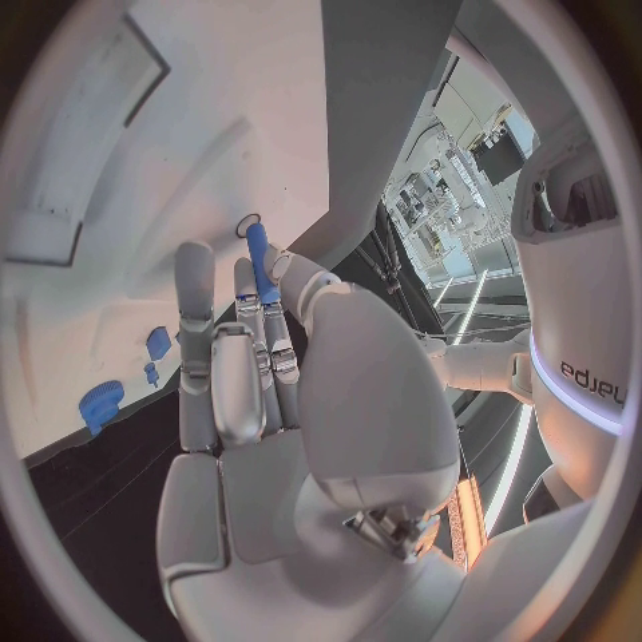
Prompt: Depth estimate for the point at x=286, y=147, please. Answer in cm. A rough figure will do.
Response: 9

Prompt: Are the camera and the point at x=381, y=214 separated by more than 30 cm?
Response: Yes.

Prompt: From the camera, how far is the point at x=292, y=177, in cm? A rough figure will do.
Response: 12

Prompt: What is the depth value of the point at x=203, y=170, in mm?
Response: 67

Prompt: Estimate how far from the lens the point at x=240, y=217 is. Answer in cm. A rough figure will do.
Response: 12

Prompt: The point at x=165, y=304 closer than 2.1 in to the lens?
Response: No.

